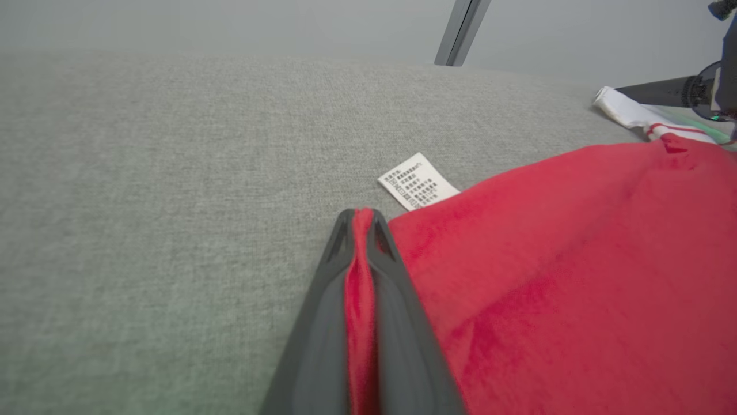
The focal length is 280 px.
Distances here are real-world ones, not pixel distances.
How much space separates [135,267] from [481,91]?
0.768 ft

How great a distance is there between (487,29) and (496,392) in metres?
0.61

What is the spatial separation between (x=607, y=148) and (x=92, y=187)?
268mm

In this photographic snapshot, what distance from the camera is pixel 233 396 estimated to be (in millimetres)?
72

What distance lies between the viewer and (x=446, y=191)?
13.4 centimetres

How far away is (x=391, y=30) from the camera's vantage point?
487mm

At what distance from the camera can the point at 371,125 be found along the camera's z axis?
161 millimetres

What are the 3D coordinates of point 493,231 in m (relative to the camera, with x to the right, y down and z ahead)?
(0.052, 0.014, 0.116)

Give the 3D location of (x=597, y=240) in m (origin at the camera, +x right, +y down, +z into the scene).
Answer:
(0.104, 0.019, 0.125)

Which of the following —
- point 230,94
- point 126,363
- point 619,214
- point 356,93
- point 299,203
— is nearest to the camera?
point 126,363

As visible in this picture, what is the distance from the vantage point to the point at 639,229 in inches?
5.24

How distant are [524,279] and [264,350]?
0.303 ft

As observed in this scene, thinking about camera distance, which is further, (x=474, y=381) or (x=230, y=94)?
(x=230, y=94)

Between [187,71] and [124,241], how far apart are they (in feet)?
0.42

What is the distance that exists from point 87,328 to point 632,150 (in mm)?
276

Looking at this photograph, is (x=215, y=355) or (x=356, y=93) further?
(x=356, y=93)

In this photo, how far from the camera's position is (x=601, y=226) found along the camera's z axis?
0.428 feet

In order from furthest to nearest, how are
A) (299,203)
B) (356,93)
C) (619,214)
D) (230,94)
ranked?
1. (356,93)
2. (230,94)
3. (619,214)
4. (299,203)

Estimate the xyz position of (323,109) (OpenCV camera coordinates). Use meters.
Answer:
(-0.026, -0.053, 0.166)

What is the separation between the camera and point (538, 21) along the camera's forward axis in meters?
0.52

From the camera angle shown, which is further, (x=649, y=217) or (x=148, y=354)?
(x=649, y=217)

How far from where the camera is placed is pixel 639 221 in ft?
0.45

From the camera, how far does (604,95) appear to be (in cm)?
23.0
